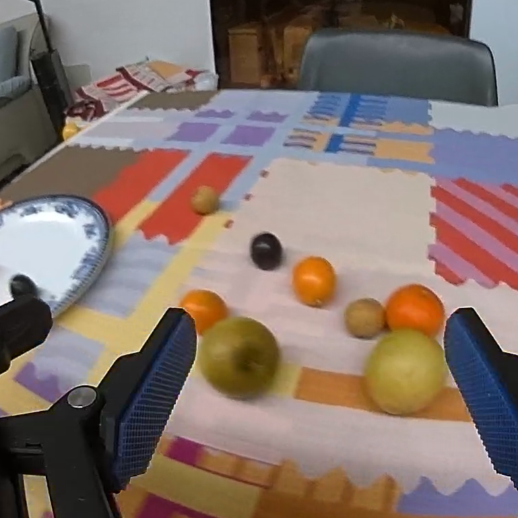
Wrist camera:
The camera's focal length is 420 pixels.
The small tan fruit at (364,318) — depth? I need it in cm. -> about 26.3cm
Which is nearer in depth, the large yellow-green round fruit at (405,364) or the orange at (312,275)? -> the large yellow-green round fruit
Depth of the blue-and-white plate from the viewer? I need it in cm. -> about 35.4cm
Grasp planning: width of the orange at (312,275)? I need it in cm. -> about 3.0cm
